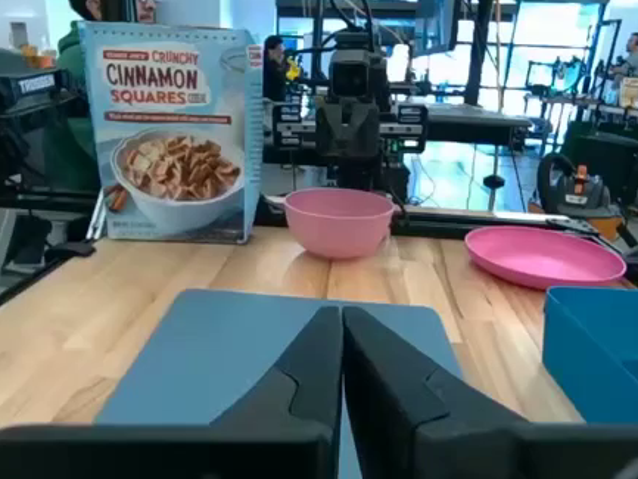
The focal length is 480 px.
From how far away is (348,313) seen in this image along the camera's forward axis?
102 millimetres

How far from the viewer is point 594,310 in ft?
1.43

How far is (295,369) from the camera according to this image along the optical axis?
2.89 inches

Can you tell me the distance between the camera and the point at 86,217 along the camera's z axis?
0.76m

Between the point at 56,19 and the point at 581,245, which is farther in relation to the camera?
the point at 56,19

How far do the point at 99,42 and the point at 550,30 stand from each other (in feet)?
16.47

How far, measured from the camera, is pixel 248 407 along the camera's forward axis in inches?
2.43

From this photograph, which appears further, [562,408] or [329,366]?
[562,408]

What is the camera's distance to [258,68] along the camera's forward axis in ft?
1.93

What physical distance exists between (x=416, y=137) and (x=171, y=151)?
0.32 meters

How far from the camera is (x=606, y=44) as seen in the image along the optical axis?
14.946 feet

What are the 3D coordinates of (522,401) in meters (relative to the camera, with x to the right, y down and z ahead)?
(0.161, 0.129, 0.384)

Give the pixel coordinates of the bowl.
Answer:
(341,218)

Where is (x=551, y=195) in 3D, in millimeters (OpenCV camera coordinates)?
(1199, -228, 2502)

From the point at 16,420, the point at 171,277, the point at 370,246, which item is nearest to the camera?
the point at 16,420

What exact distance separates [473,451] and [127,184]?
656 millimetres

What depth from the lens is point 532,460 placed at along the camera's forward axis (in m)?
0.04

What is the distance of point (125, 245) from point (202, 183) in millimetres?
136
